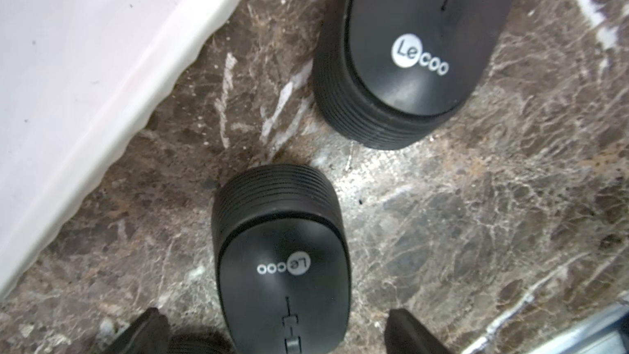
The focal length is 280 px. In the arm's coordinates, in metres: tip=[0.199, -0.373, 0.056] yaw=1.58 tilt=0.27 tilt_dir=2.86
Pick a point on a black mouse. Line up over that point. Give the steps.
Black mouse: pixel (281, 250)
Where the gripper would land: (274, 295)
Gap right in the picture ≈ 0.002 m
Gap up in the picture ≈ 0.018 m
Picture right, in the arm's axes = (cos(yaw), sin(yaw)) = (cos(1.58), sin(1.58)) = (-0.009, 1.000)
Picture up, in the arm's axes = (-sin(yaw), cos(yaw)) = (-1.000, -0.009)
Move = gap right * picture right + gap up * picture up = 0.002 * (-0.009, 1.000) + 0.018 * (-1.000, -0.009) = (-0.018, 0.002) m
Goal = tip + move = (0.199, -0.373) + (-0.018, 0.002) = (0.181, -0.371) m
Distance to move = sqrt((-0.018)^2 + 0.002^2) = 0.018 m
Lined up before moving (within 0.02 m)? 0.018 < 0.02, so yes
